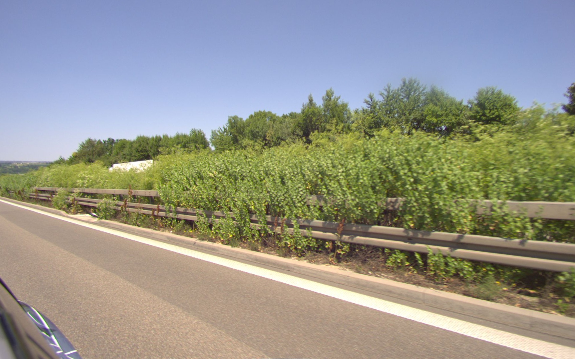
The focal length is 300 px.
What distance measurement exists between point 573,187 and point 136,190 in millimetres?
11395

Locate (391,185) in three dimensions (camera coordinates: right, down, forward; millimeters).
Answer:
(1639, 95, 4522)

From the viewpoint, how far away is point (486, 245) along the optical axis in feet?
11.7

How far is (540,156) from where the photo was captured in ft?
13.8

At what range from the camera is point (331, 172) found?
5.11m

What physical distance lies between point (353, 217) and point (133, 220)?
28.3 ft

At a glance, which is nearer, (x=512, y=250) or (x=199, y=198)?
(x=512, y=250)

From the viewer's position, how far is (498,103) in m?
24.7

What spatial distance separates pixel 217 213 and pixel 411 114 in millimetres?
29294

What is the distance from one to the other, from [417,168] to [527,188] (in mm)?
1263

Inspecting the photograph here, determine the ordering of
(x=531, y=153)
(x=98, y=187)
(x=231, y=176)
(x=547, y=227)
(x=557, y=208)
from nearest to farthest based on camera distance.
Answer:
(x=557, y=208), (x=547, y=227), (x=531, y=153), (x=231, y=176), (x=98, y=187)

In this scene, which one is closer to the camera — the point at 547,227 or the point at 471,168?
the point at 547,227

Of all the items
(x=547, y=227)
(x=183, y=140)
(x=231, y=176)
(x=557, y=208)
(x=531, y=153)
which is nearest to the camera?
(x=557, y=208)

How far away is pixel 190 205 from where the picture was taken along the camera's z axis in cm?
790

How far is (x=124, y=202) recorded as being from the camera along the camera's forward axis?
38.5 feet

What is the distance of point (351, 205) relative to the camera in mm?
4645

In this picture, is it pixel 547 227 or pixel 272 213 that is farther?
pixel 272 213

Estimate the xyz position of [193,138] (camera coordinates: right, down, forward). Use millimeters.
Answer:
(-17306, -7591, 58095)

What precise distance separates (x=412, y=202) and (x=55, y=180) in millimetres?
19759

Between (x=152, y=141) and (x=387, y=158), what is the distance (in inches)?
2845

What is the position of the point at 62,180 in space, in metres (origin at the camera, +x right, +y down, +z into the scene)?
(-11.87, 0.11, 16.09)

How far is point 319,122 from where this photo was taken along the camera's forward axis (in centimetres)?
3776

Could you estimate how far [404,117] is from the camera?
30.7 meters
